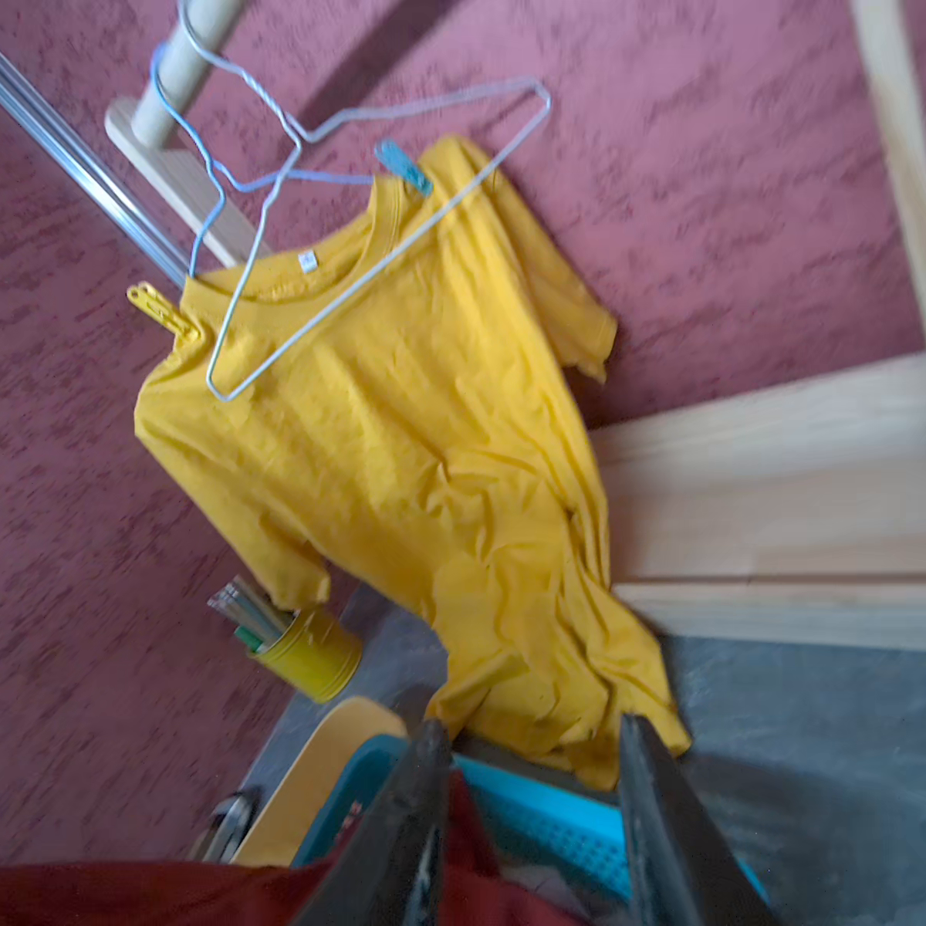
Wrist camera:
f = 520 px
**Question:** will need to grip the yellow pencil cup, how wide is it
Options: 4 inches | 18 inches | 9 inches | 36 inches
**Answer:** 4 inches

